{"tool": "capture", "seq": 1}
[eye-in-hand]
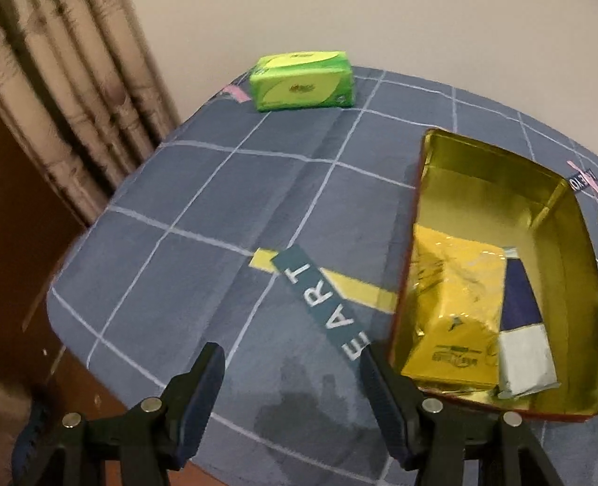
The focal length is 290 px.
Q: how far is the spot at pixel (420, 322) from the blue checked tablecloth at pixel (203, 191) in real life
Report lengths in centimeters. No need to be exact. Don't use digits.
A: twenty-five centimetres
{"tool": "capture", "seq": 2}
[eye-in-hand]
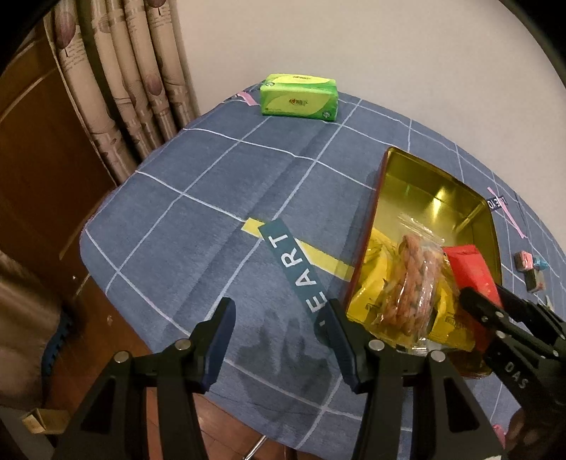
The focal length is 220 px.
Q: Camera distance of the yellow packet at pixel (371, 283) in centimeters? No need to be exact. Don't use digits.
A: fifteen centimetres
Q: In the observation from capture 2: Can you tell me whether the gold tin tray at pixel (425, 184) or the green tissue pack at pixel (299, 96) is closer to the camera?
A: the gold tin tray
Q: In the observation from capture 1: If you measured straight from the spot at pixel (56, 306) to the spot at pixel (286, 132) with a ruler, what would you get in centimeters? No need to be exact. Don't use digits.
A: thirty-four centimetres
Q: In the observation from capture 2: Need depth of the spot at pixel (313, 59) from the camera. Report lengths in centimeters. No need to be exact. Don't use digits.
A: thirty-eight centimetres
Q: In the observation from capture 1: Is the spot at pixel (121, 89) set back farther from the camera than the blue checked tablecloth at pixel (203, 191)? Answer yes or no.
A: yes
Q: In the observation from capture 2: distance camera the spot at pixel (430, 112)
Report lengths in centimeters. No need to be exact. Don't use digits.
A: thirty-four centimetres
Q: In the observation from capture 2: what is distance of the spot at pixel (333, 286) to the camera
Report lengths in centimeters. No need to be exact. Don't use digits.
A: twenty centimetres
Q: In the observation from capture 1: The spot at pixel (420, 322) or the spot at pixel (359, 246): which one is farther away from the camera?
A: the spot at pixel (359, 246)
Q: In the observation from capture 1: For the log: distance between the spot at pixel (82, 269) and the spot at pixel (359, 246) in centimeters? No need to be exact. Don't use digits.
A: twenty-nine centimetres
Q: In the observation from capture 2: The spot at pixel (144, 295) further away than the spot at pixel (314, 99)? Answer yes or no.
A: no
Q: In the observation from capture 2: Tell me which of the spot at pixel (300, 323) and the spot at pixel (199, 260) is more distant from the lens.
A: the spot at pixel (199, 260)
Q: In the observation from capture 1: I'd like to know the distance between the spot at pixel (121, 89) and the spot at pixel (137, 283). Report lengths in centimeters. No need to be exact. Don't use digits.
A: sixty-five centimetres
